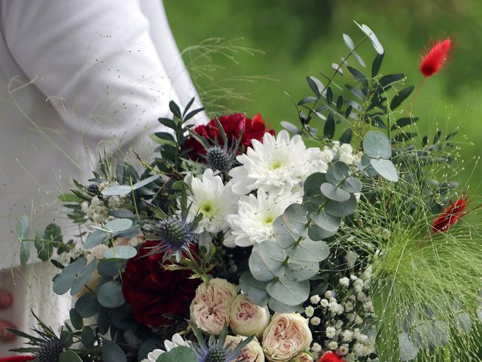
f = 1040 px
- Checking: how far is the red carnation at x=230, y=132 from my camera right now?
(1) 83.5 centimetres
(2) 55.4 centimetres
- 1
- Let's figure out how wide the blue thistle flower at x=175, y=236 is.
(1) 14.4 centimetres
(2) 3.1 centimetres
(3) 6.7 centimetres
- 2
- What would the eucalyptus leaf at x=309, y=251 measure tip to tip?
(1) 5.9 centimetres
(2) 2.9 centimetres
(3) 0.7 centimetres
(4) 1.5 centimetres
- 2
